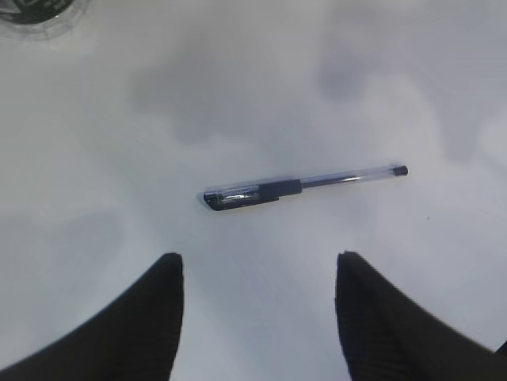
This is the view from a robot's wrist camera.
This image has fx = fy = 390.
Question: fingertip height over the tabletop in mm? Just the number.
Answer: 146

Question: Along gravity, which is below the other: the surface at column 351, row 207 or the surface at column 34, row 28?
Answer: surface at column 351, row 207

